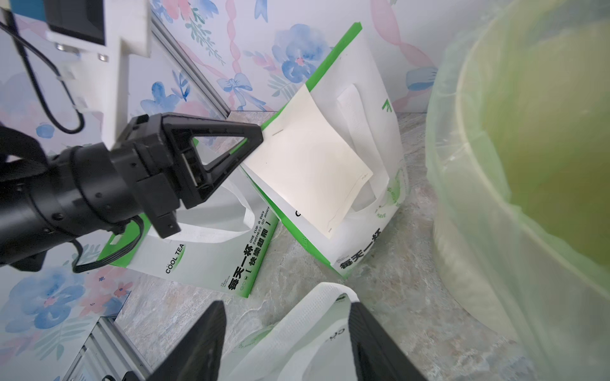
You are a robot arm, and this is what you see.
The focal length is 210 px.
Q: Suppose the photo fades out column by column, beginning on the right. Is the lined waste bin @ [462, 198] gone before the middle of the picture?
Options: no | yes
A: yes
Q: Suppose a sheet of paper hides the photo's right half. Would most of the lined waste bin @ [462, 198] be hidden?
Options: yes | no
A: yes
